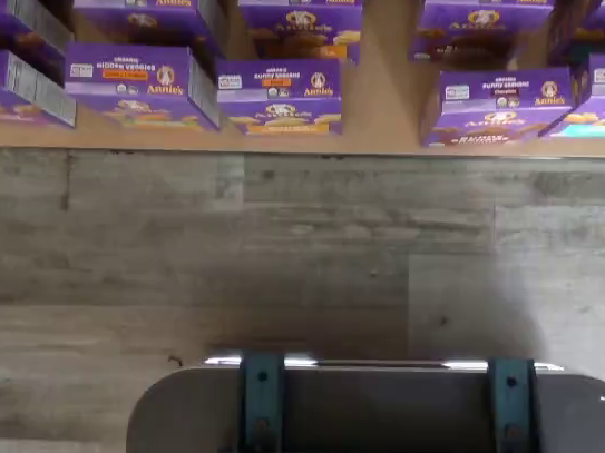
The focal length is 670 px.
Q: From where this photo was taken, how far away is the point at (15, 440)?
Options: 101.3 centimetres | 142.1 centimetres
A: 101.3 centimetres
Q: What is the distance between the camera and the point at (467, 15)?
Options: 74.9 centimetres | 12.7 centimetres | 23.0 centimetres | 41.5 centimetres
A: 74.9 centimetres
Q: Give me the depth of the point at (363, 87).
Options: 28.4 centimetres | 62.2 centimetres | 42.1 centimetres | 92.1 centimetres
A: 92.1 centimetres
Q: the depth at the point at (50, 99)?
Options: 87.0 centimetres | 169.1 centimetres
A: 87.0 centimetres
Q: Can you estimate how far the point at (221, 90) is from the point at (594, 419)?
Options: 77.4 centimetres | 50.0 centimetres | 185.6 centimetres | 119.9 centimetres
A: 50.0 centimetres
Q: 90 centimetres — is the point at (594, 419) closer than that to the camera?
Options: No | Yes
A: Yes
